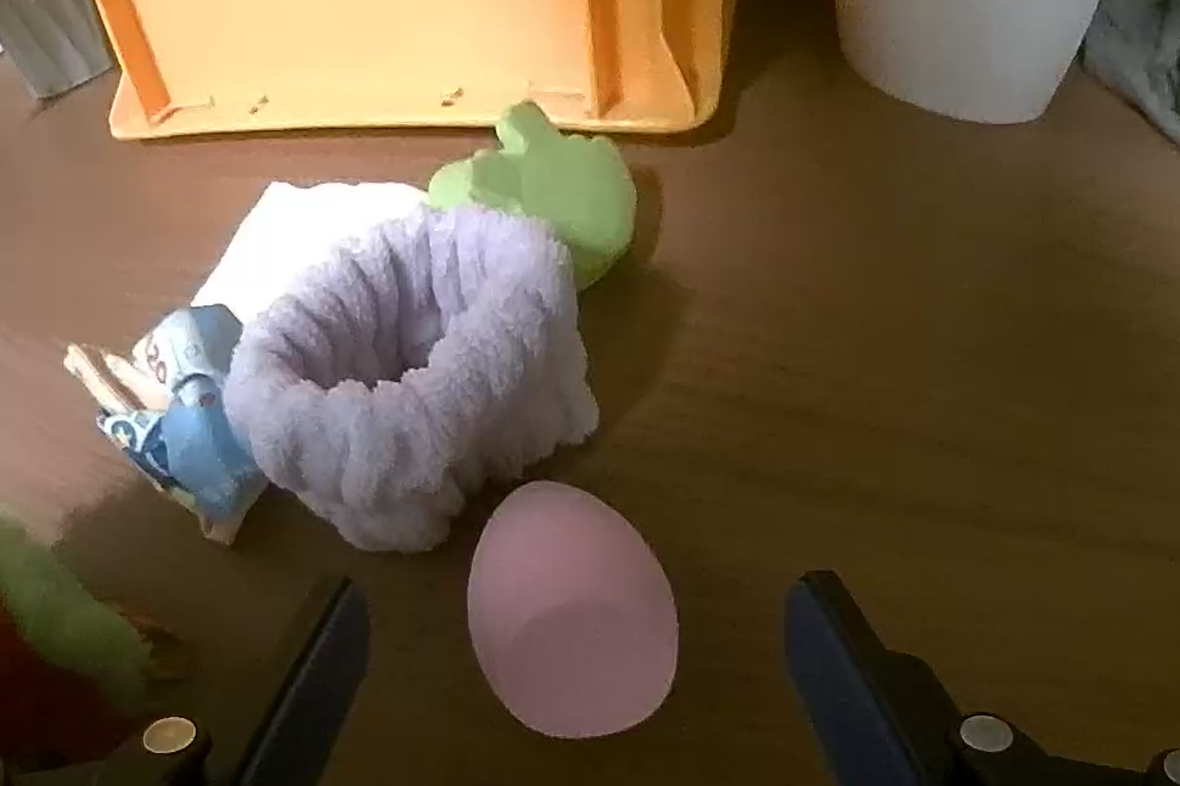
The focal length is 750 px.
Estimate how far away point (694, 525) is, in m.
0.17
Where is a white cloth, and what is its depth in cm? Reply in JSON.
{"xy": [273, 241], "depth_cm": 24.1}
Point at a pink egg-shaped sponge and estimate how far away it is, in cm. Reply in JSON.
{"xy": [571, 624], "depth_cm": 12.2}
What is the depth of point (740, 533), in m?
0.17
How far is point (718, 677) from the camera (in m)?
0.14
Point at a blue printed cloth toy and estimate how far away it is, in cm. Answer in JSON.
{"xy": [187, 424], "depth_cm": 15.6}
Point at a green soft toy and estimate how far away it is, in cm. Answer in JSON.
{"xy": [552, 192], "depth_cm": 20.4}
